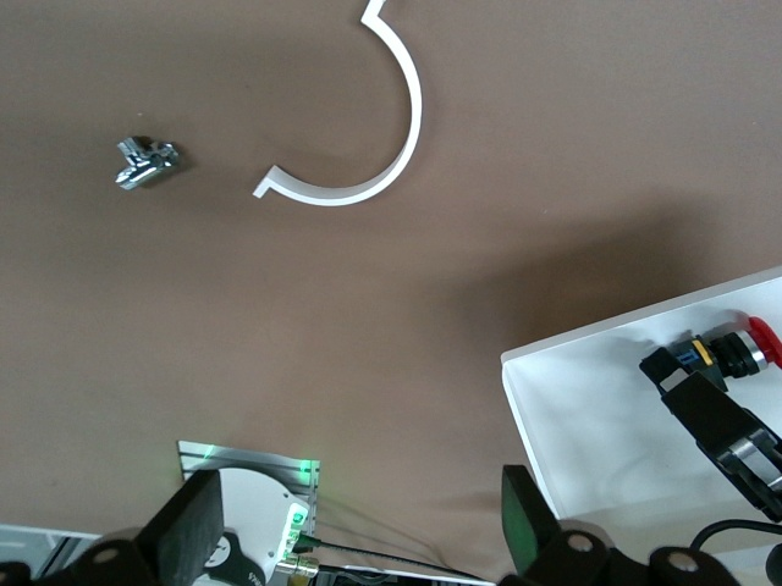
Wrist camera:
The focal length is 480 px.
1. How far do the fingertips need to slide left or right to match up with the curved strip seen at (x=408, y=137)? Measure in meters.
0.021 meters to the right.
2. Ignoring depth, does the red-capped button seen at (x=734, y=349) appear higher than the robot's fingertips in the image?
Yes.
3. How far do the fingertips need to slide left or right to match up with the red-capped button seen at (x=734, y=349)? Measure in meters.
0.264 meters to the right.
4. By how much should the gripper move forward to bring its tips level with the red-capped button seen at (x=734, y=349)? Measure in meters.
Approx. 0.187 meters.
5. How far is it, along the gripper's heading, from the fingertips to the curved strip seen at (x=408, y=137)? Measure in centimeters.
Approx. 24.5 centimeters.
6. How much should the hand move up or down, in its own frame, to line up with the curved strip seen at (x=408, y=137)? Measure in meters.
0.175 meters up.
